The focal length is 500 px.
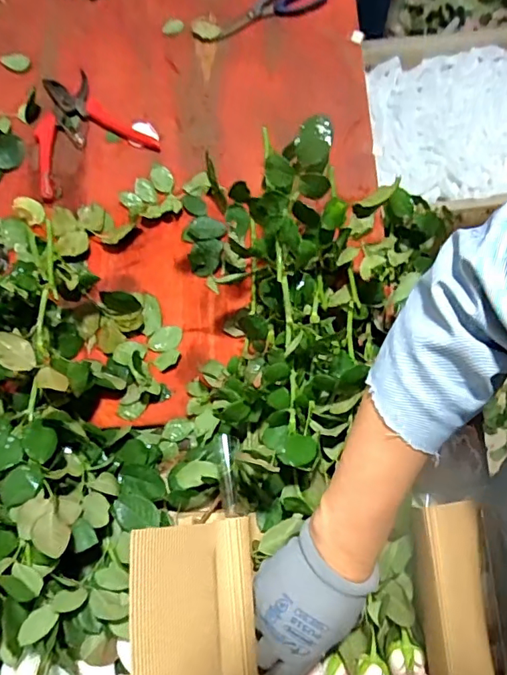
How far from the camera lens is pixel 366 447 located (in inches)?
14.25

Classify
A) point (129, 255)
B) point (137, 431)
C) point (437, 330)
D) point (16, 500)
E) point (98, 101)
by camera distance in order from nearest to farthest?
point (437, 330)
point (16, 500)
point (137, 431)
point (129, 255)
point (98, 101)

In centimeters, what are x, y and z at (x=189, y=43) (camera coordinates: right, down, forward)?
(-8.1, -39.3, 77.9)

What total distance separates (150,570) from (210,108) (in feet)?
1.991

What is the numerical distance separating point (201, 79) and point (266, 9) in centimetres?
13.9

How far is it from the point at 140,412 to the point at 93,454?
70 mm

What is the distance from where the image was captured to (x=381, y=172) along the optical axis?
4.443ft

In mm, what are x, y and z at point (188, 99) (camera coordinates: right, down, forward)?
(-81, -310, 752)

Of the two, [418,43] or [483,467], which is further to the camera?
[418,43]

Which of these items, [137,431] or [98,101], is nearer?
[137,431]

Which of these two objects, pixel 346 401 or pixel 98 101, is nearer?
pixel 346 401

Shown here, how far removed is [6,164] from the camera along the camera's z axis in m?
0.723

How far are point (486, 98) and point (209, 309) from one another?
113.9 centimetres

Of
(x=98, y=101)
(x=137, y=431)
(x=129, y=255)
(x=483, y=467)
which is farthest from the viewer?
(x=98, y=101)

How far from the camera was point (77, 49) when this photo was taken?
2.591 feet

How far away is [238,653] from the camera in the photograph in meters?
0.356

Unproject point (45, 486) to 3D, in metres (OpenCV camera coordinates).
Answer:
(-0.194, 0.147, 0.477)

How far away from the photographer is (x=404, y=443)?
1.133 ft

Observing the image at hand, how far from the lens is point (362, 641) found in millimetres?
421

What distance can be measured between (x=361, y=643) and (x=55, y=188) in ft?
2.141

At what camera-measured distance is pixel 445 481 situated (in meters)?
0.517

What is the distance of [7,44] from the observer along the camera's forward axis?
794mm

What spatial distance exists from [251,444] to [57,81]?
1.892 feet
